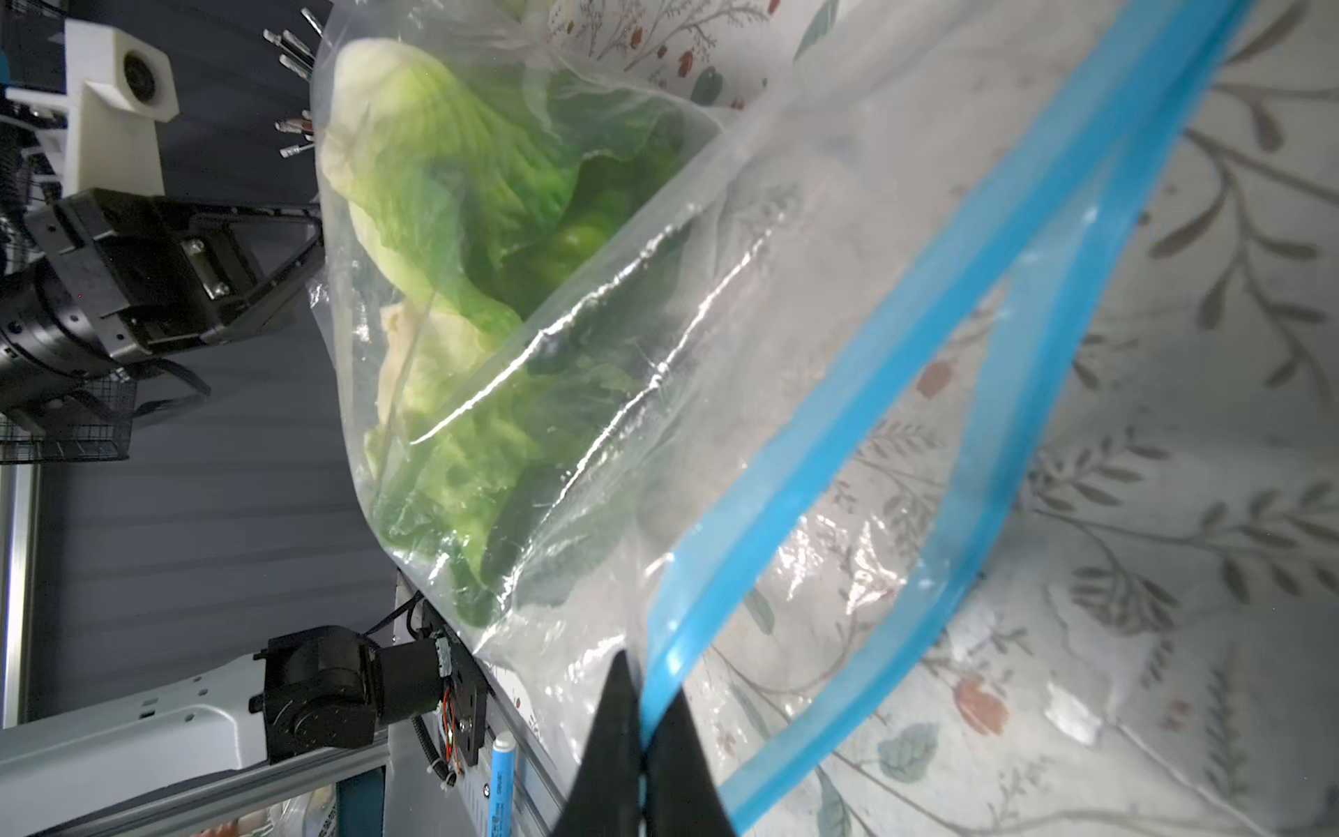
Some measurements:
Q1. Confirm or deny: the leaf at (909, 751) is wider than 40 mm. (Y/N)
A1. N.

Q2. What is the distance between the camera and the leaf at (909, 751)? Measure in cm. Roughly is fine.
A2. I'd say 13 cm.

